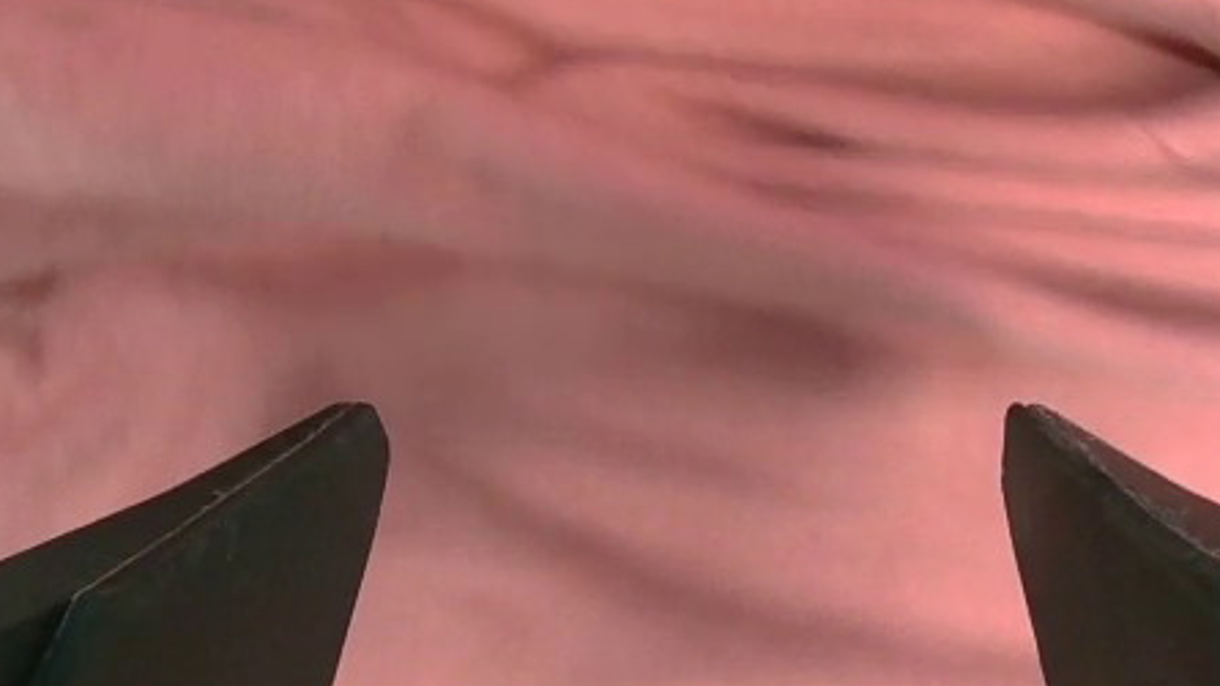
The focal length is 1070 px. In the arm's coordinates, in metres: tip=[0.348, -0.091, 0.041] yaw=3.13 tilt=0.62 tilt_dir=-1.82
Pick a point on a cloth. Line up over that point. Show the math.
Cloth: at (704, 45)
Spot straight below the gripper: (665, 352)
Gap right in the picture ≈ 0.006 m
Gap up in the picture ≈ 0.051 m
Picture right, in the arm's axes = (cos(yaw), sin(yaw)) = (cos(3.13), sin(3.13)) = (-1.000, 0.012)
Picture up, in the arm's axes = (-sin(yaw), cos(yaw)) = (-0.012, -1.000)
Move = gap right × picture right + gap up × picture up = 0.006 × (-1.000, 0.012) + 0.051 × (-0.012, -1.000) = (-0.007, -0.051) m
Target = tip + move = (0.348, -0.091) + (-0.007, -0.051) = (0.341, -0.142) m
Length of the move = √((-0.007)² + (-0.051)²) = 0.051 m
Already lined up (within 0.02 m)? 0.051 ≥ 0.02, so no
